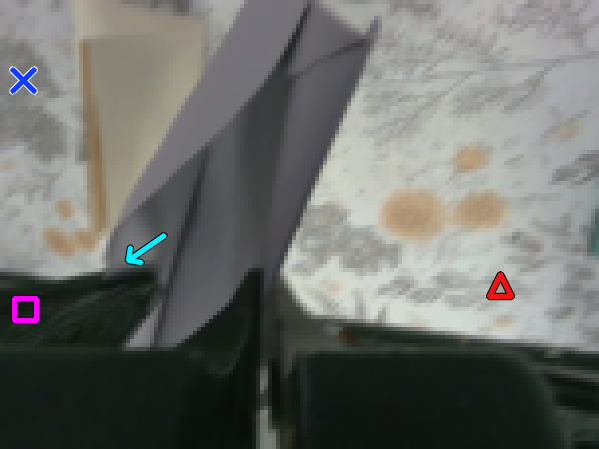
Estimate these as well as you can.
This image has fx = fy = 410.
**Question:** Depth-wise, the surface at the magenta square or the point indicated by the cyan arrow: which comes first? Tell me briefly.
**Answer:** The surface at the magenta square is in front.

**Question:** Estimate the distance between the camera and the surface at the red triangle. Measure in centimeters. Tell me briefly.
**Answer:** It's about 30 centimetres away.

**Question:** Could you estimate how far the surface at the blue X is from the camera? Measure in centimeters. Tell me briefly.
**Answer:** The depth is 31 centimetres.

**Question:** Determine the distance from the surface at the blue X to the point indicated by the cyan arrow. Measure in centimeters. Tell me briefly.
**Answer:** 27 centimetres

